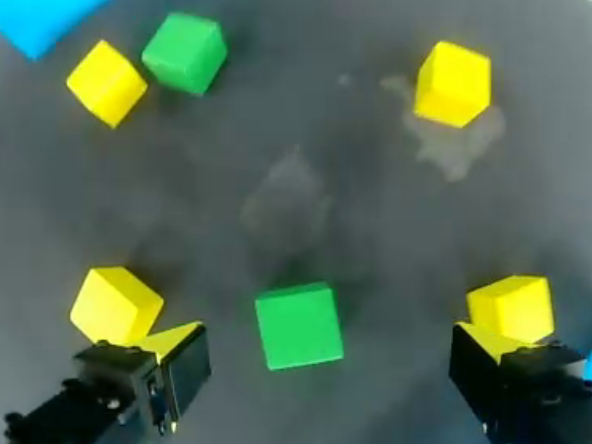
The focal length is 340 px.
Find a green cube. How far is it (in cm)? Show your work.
Location: (296, 326)
Opposite edges: (260, 333), (338, 320)
Size in the image = sqrt((338 - 260)**2 + (333 - 320)**2) = 79 px
Real size ~ 3.0 cm
Depth = focal length * real size / size in the image = 340 * 3.0 / 79 = 12.9 cm
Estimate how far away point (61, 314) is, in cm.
13.4
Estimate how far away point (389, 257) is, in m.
0.155
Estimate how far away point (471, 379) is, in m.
0.087
